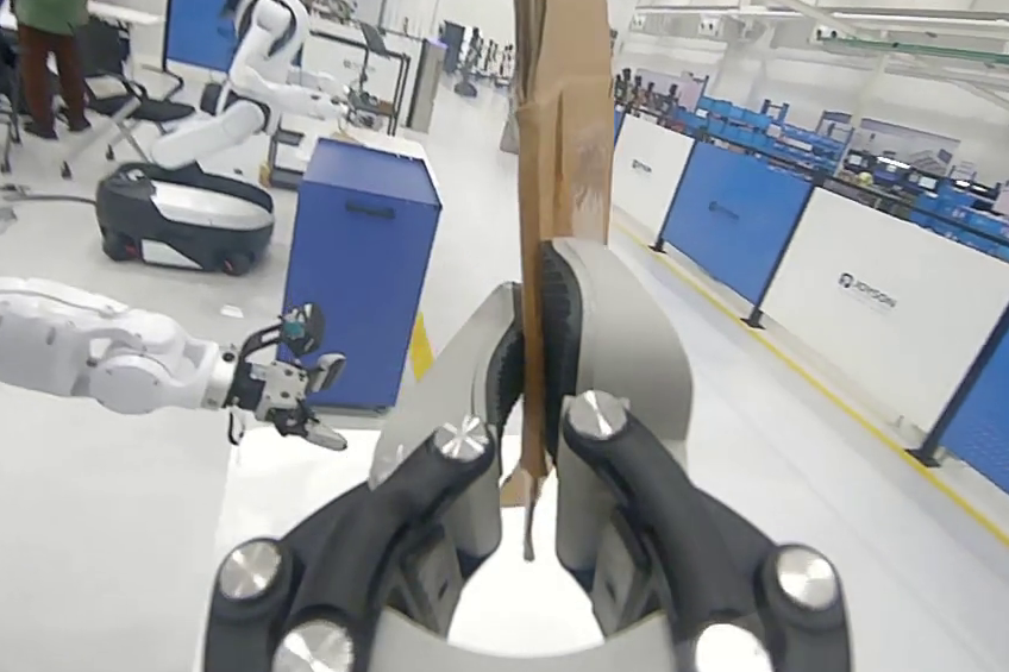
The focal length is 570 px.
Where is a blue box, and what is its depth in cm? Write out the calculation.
Location: (370, 208)
Edge pixels: (289, 263), (421, 292)
Apparent size = √((421 - 289)² + (292 - 263)²) = 135 px
Actual size ≈ 40.5 cm
Depth = focal length · actual size / apparent size = 570 · 40.5 / 135 = 171.0 cm
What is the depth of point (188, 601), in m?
1.240
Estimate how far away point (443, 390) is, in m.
0.100
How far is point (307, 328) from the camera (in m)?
0.673
